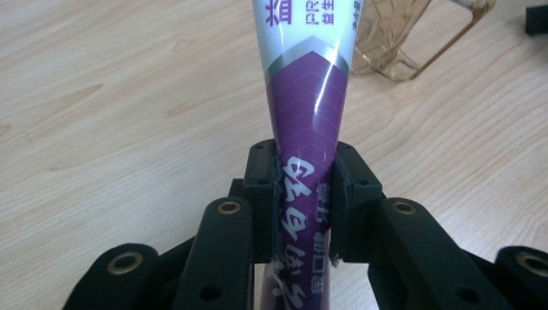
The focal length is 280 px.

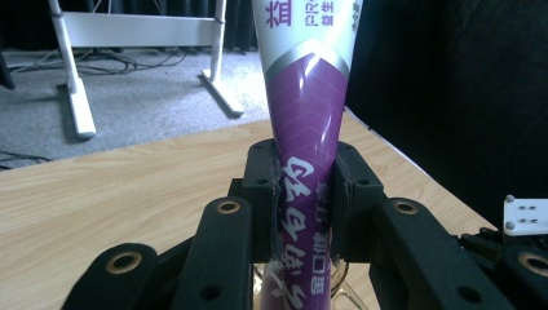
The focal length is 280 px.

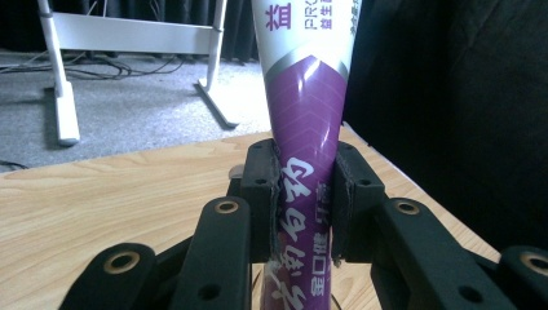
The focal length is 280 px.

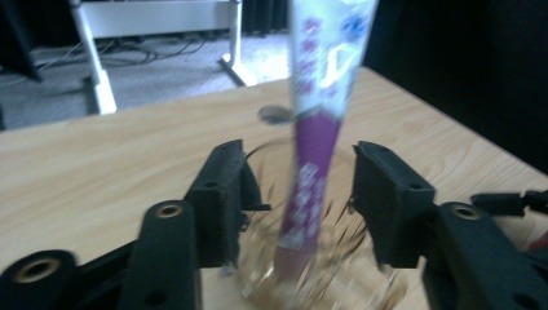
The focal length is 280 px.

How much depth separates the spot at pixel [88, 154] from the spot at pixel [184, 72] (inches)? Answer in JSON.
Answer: {"value_in": 52.3}
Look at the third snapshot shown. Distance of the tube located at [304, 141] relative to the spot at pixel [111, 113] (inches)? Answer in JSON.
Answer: {"value_in": 58.9}
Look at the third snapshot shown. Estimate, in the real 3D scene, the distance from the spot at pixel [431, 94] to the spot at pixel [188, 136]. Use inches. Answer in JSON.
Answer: {"value_in": 43.0}
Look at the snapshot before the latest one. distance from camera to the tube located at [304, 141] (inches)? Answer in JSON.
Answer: {"value_in": 3.3}
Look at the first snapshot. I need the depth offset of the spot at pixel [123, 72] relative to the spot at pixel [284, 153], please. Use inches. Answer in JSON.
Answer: {"value_in": 5.9}
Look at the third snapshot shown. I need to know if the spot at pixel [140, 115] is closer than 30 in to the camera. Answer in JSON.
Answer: {"value": false}
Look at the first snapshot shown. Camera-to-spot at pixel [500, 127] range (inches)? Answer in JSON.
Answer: {"value_in": 8.7}
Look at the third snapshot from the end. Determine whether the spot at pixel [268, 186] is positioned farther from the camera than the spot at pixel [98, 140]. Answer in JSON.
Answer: {"value": false}
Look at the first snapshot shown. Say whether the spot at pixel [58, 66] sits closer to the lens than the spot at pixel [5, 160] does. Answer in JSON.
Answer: {"value": false}
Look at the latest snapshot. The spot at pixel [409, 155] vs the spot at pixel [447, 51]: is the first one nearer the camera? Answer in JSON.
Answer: {"value": true}
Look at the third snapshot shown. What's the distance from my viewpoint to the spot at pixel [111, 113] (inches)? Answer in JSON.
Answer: {"value_in": 52.8}
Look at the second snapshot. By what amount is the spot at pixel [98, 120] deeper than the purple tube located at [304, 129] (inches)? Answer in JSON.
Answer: {"value_in": 47.7}
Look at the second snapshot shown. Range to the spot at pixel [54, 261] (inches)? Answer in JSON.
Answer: {"value_in": 9.9}
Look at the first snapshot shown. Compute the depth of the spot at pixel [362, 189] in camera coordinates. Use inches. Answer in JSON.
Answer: {"value_in": 2.9}
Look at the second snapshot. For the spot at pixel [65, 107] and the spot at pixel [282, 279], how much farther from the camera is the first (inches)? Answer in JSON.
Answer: {"value_in": 47.9}
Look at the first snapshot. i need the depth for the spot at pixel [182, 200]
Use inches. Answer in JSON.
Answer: {"value_in": 7.6}
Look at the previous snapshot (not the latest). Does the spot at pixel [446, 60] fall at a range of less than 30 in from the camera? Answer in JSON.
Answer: {"value": false}
